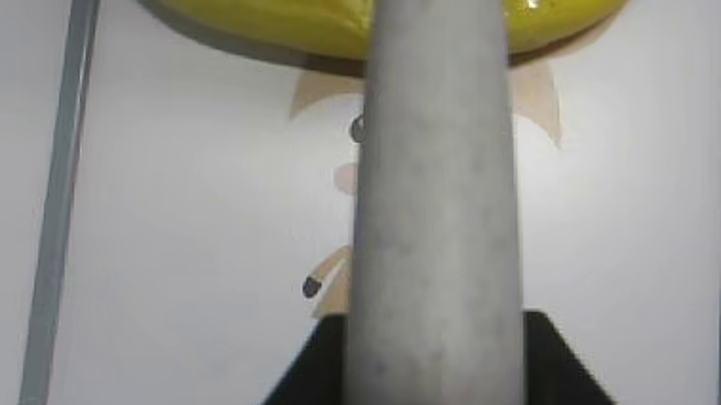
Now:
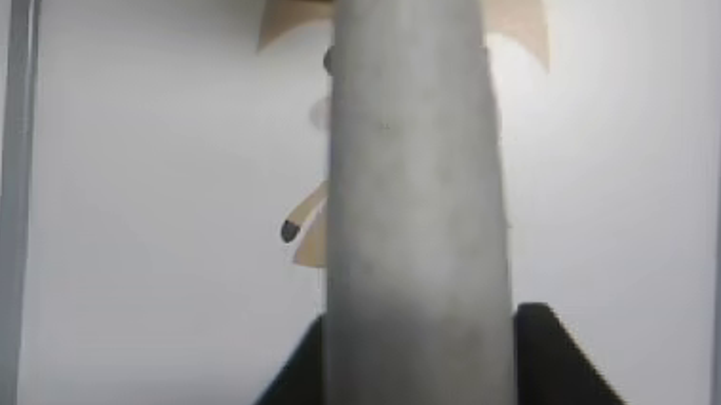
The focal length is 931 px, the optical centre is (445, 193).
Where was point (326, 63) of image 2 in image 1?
[353, 132]
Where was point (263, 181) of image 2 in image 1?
[288, 241]
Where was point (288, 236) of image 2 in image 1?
[309, 292]
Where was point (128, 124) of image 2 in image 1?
[166, 183]
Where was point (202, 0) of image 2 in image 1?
[242, 72]
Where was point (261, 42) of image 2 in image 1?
[293, 112]
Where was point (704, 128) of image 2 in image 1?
[701, 208]
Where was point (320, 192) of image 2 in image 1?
[343, 251]
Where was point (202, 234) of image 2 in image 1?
[228, 289]
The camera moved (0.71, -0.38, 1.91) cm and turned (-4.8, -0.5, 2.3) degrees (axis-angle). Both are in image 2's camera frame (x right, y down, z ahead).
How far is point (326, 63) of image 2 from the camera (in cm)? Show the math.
In image 1: (353, 132)
Lens distortion: small
With the camera's turn undone = (353, 132) rotated by (4.8, 0.5, -2.3) degrees = (356, 57)
Shift in x = 356 - 326 = 30 px
Pixels from centre = 356 - 445 = -89 px
Depth = (focal length · move right - pixels from centre · move ahead) / shift = (931 · 0.71 - (-89) · 1.91) / 30 = (661.01 - (-169.99)) / 30 = 831 / 30 = 27.7 cm
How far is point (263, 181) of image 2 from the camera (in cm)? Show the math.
In image 1: (288, 241)
Lens distortion: small
With the camera's turn undone = (288, 241) rotated by (4.8, 0.5, -2.3) degrees = (297, 169)
Shift in x = 297 - 263 = 34 px
Pixels from centre = 297 - 445 = -148 px
Depth = (focal length · move right - pixels from centre · move ahead) / shift = (931 · 0.71 - (-148) · 1.91) / 34 = (661.01 - (-282.68)) / 34 = 943.69 / 34 = 27.8 cm
